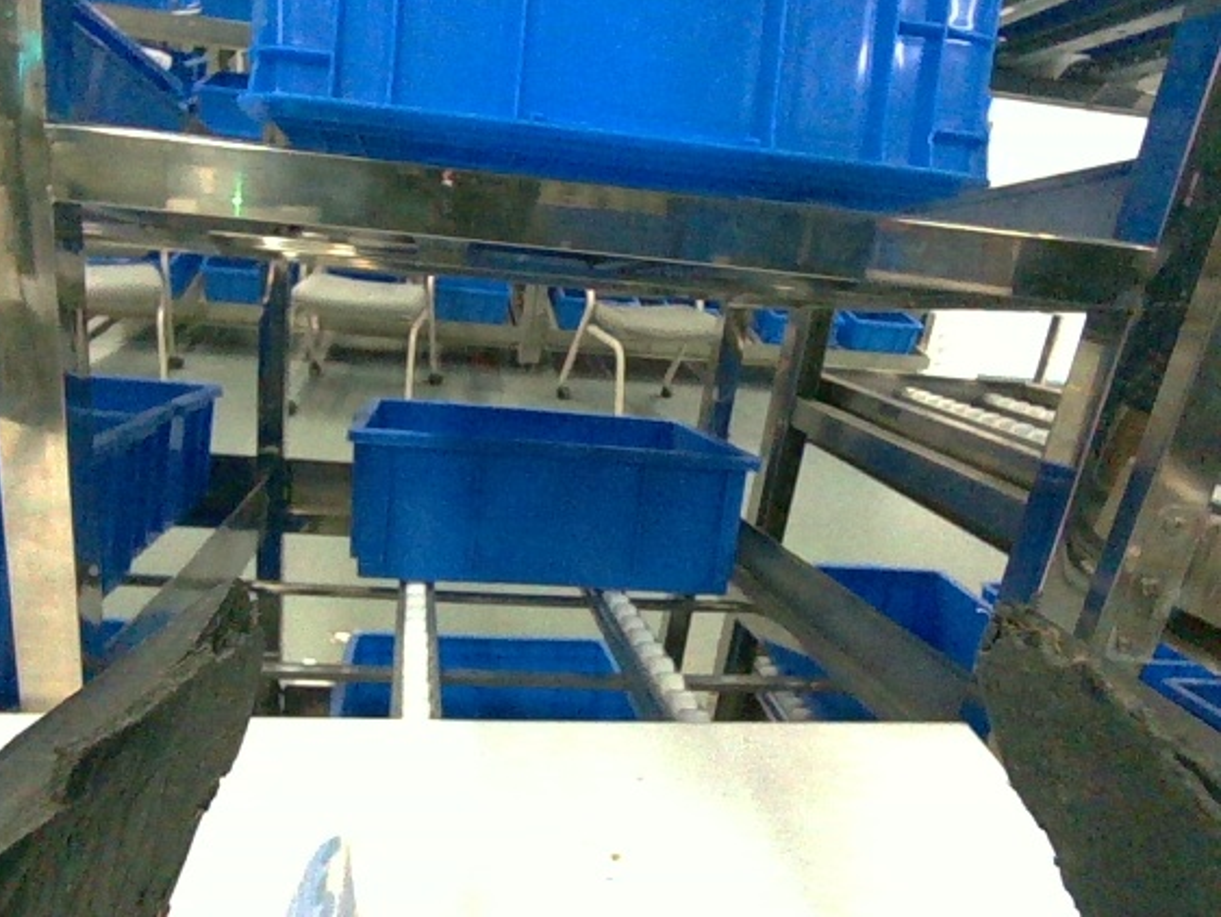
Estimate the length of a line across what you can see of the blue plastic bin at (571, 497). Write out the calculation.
Physical span ≈ 45.2 cm
Edge pixels: (352, 487), (738, 506)
Span in the image = sqrt((738 - 352)^2 + (506 - 487)^2) = 386 px
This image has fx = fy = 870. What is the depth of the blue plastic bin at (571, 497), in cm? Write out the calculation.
Depth = focal length * physical span / span in the image = 870 * 45.2 / 386 = 101.9 cm
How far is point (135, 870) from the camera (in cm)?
7.7
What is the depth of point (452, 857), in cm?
47.2
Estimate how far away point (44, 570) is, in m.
0.501
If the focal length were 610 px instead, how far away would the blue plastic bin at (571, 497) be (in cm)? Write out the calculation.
Depth = focal length * physical span / span in the image = 610 * 45.2 / 386 = 71.4 cm
